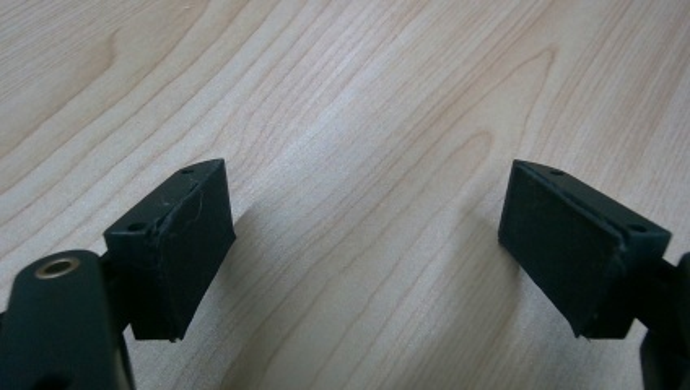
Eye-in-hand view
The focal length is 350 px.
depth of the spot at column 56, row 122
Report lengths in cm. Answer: 12
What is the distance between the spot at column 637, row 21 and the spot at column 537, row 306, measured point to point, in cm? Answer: 13
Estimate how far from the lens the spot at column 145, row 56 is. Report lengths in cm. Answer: 13
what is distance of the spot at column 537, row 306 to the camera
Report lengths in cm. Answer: 10
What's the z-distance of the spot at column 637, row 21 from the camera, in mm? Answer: 140
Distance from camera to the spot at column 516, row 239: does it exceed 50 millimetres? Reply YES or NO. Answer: YES.
